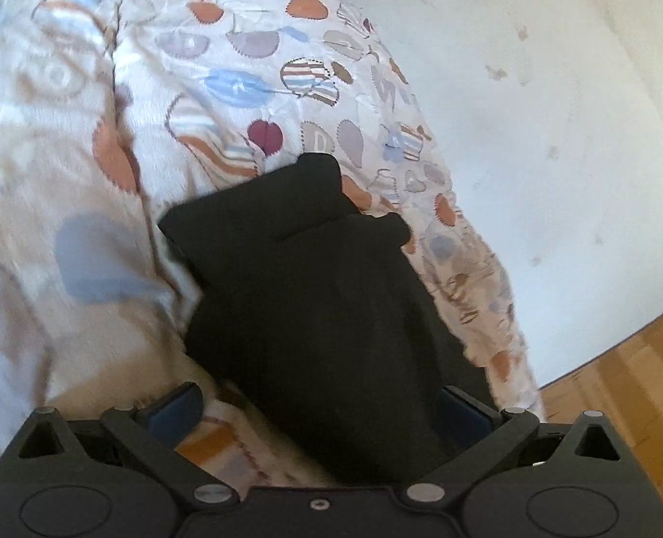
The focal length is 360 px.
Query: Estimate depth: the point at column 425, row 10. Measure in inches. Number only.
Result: 48.7
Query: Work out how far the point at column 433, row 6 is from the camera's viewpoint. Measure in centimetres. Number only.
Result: 122.0
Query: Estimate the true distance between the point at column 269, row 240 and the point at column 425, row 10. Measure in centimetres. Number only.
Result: 158.8
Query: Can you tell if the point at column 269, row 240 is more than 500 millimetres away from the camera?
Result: No.
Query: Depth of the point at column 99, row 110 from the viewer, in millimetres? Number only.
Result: 160
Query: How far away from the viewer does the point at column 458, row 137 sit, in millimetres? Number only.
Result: 1366
